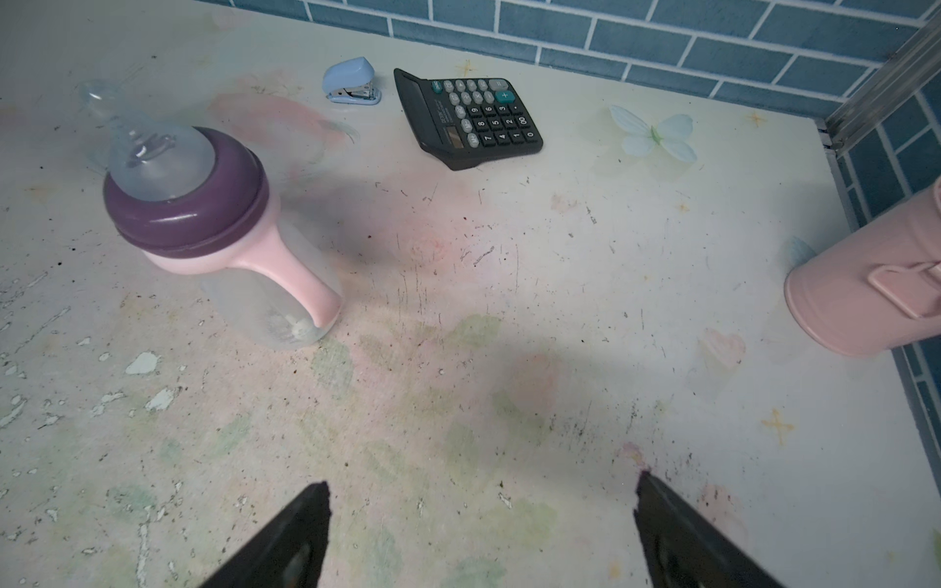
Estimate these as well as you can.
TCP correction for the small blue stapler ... left by 15 cm; up by 14 cm
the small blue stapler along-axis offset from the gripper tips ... 38 cm
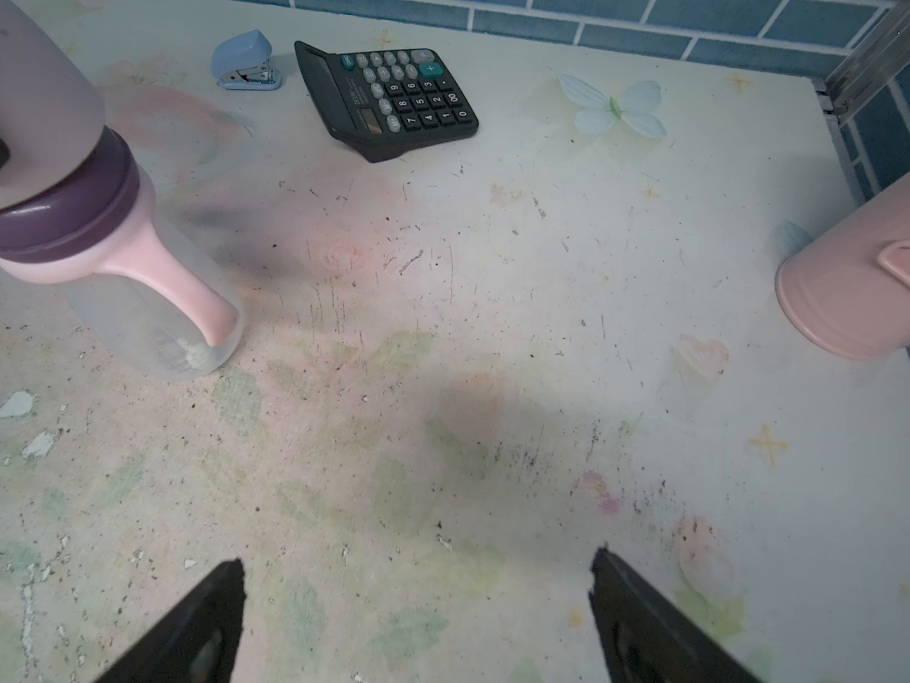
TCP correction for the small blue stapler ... left by 17 cm; up by 15 cm
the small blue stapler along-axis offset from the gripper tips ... 39 cm
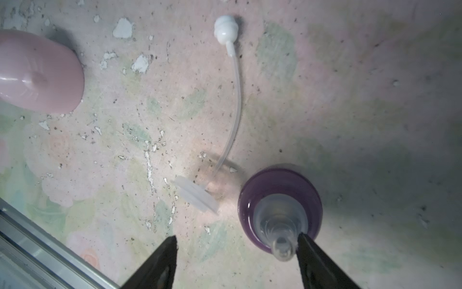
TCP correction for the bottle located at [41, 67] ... left by 17 cm; up by 8 cm
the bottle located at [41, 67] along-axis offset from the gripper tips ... 9 cm
